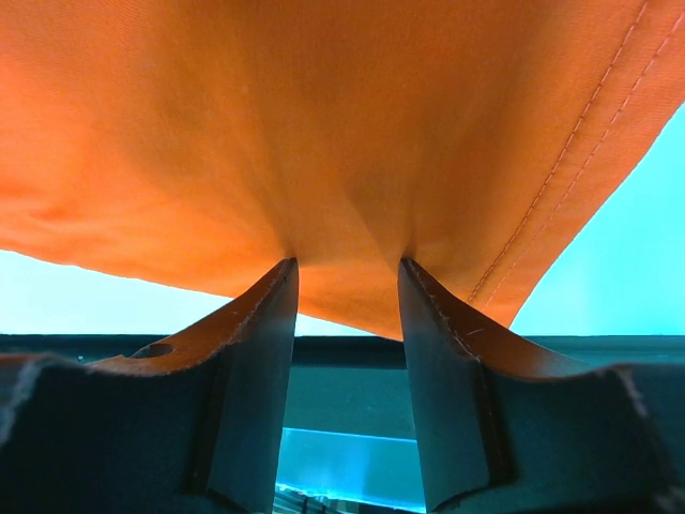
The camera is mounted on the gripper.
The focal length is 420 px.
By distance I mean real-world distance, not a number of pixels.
measured distance point (405, 160) to point (463, 288) = 5.7 centimetres
more distant of point (630, 120) / point (463, 288) = point (463, 288)
measured distance point (75, 42) to point (630, 120) = 15.9 centimetres
viewer distance to point (171, 45) = 11.6 centimetres
point (405, 160) distance to camera = 12.8 centimetres
farther item, point (318, 282) vs point (515, 180) = point (318, 282)
camera depth of point (75, 42) = 12.1 centimetres
